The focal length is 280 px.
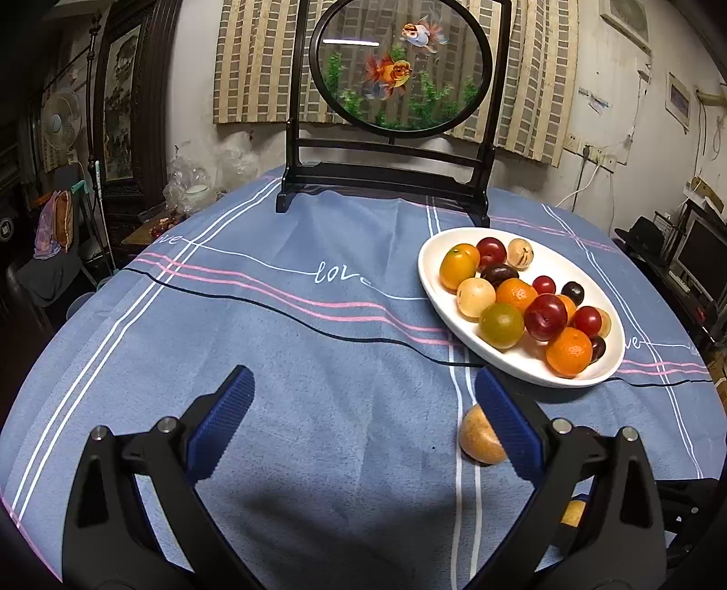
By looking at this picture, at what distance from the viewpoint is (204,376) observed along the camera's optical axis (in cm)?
17.4

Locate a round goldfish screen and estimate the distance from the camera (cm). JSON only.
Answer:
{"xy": [400, 68], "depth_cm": 34.6}

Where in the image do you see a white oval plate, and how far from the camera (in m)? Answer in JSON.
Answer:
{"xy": [427, 282], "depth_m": 0.238}

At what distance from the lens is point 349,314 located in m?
0.241

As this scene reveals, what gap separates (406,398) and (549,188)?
3.988ft

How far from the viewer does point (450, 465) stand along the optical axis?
0.477 feet

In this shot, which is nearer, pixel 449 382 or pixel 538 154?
pixel 449 382

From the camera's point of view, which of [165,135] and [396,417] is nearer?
[396,417]

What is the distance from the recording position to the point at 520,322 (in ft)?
0.660

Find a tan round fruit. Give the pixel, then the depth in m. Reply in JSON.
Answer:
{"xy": [480, 438], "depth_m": 0.138}

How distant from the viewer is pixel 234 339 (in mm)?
204

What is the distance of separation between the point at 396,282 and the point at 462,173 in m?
0.942

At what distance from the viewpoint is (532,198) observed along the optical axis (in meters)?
1.013

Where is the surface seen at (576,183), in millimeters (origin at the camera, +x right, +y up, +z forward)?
(950, 466, 915)

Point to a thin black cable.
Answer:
(272,309)

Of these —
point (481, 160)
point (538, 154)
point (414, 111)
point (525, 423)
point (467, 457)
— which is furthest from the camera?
point (538, 154)

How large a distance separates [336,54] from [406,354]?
455 mm

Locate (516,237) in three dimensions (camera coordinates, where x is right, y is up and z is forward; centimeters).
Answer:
(21.6, 7.2, 35.0)

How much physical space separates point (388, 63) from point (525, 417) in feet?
1.590

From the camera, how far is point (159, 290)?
23.3 centimetres

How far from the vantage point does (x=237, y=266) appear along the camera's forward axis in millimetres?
278
